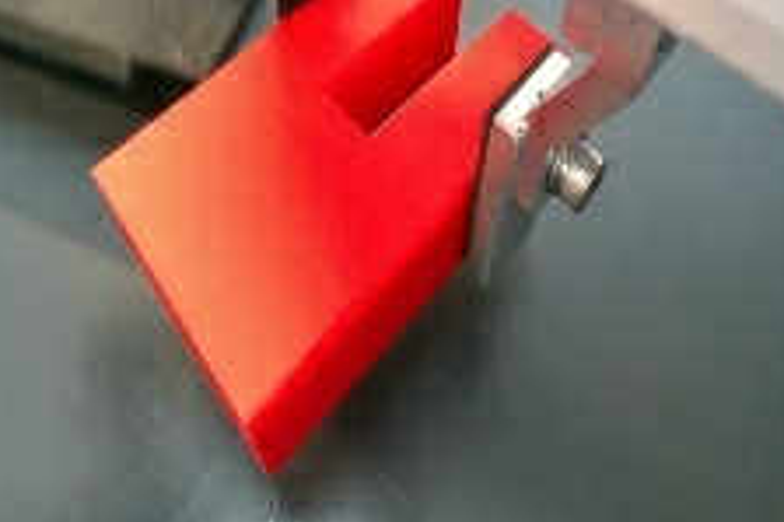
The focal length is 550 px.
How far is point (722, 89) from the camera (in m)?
0.197
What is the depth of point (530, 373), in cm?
15.3
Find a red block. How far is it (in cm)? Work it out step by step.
Location: (302, 204)
Edge pixels: (181, 322), (544, 36)
Size in pixels = sqrt((544 - 181)^2 + (322 - 36)^2) = 462 px
True size: about 10.8 cm
Distance from the camera = focal length * true size / size in pixels = 550 * 10.8 / 462 = 12.9 cm
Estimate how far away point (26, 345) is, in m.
0.161
